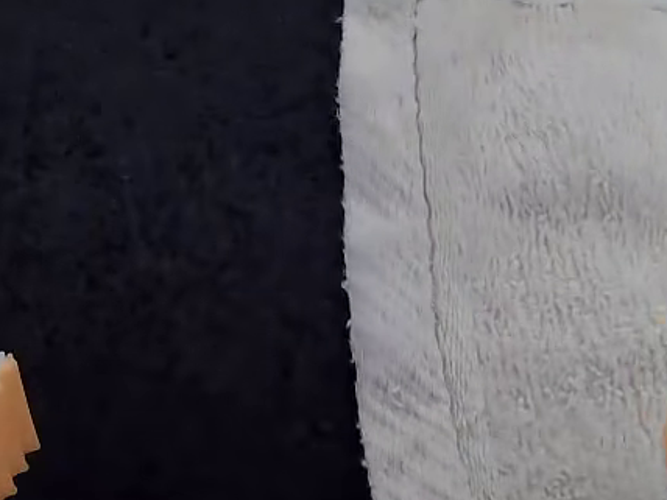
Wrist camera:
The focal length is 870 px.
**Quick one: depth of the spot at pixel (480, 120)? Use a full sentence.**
The estimated depth of the spot at pixel (480, 120) from the camera is 14.4 cm.

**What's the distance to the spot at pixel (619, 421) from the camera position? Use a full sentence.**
In camera coordinates, the spot at pixel (619, 421) has a depth of 12.5 cm.

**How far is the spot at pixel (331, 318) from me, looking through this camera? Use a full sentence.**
The spot at pixel (331, 318) appears at a camera distance of 13.0 cm.

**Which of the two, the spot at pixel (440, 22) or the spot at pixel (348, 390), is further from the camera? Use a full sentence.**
Ranking the spot at pixel (440, 22) and the spot at pixel (348, 390) by depth, the farther comes out as the spot at pixel (440, 22).

